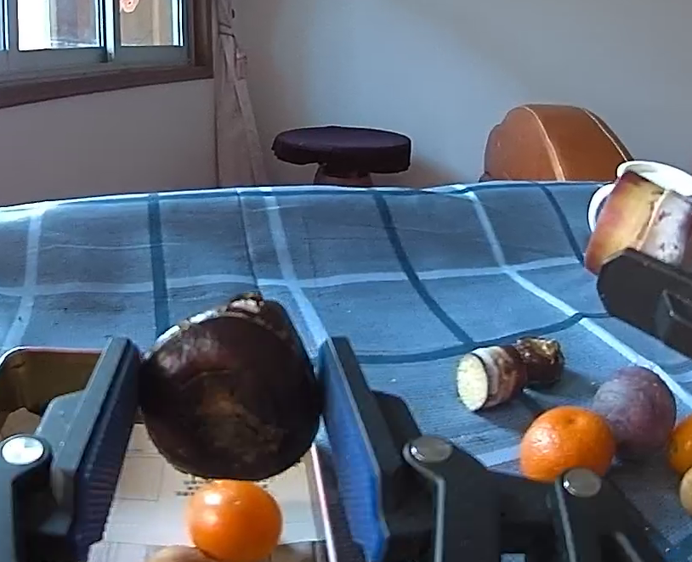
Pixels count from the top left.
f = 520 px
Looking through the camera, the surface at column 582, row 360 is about 343 mm away.
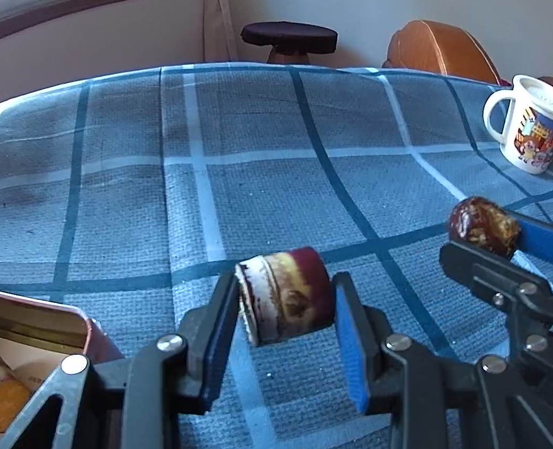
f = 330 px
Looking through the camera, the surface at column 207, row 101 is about 268 mm away.
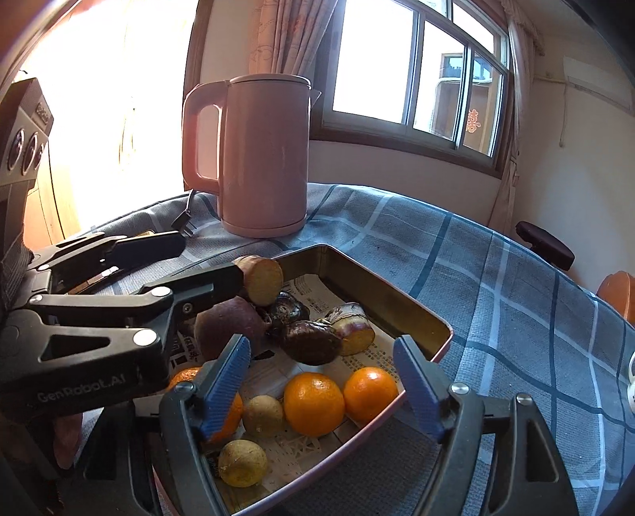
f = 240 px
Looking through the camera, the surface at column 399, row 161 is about 1210 mm away.
